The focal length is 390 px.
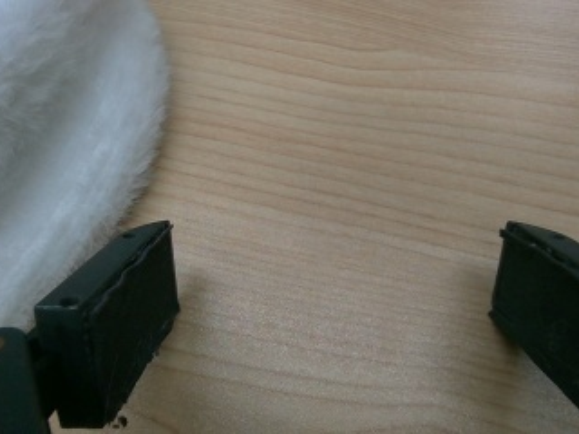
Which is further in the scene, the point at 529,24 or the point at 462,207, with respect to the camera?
the point at 529,24

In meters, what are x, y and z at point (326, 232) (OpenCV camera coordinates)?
(0.011, 0.004, 0.112)

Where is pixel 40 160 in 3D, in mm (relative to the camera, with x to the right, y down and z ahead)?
(-77, -18, 123)

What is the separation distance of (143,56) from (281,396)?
0.402ft

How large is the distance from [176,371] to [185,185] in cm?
5.4

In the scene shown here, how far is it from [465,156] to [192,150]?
8.7 cm

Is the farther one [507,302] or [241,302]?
[241,302]

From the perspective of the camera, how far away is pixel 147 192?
12.1 cm

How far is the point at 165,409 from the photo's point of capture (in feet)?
0.306

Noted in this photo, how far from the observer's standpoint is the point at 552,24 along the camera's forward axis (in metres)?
0.149

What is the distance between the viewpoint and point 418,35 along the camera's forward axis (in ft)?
0.487

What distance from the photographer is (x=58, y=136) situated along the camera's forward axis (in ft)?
0.414

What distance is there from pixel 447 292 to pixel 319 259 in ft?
0.115

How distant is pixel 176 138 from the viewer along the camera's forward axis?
13.0cm

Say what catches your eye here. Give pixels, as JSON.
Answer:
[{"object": "beanie", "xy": [17, 136]}]

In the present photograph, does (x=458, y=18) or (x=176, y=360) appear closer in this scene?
(x=176, y=360)

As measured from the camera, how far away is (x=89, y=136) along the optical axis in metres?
0.127

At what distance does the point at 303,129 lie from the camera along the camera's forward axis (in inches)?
5.09
